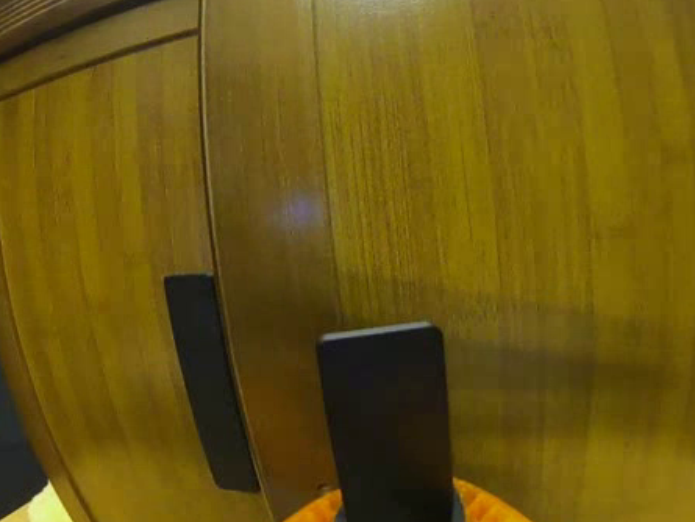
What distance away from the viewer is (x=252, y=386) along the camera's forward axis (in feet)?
0.475

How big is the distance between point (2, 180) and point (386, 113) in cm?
30.9

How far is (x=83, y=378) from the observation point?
321 millimetres

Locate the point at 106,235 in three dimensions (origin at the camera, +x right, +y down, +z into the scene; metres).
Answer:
(-0.153, -0.018, 0.292)

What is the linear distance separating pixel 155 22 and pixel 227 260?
0.727 ft

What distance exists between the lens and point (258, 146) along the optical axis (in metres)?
0.141

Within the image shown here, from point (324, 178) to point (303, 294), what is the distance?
3.9 centimetres

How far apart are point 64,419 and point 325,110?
0.350 meters

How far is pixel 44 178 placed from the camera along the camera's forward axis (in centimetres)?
29.5

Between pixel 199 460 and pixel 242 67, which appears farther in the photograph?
pixel 199 460

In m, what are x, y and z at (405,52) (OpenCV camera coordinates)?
(0.017, -0.075, 0.147)

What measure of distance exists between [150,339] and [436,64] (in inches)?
9.80

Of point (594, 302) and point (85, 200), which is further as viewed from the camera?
point (85, 200)

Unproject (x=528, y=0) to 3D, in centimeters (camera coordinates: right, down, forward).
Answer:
(6.1, -10.5, 14.6)

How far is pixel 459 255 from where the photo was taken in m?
0.158

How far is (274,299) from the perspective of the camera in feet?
0.479

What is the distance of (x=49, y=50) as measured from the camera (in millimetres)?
279

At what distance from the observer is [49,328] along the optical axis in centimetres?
31.8

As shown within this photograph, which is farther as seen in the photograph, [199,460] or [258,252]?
[199,460]

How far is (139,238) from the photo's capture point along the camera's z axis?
0.940ft

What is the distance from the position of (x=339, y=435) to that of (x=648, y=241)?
13.9 cm
